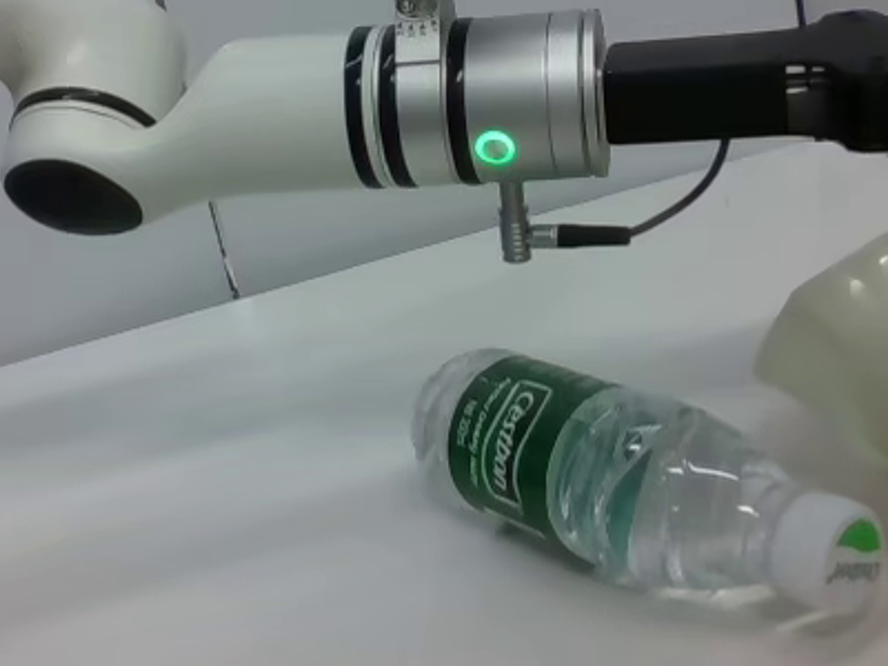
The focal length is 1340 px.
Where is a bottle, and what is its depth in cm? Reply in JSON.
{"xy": [647, 487], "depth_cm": 42.4}
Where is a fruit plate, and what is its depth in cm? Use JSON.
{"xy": [869, 342], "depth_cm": 52.0}
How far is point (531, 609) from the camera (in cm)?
44.9
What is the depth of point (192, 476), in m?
0.61
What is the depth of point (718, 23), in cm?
88.7
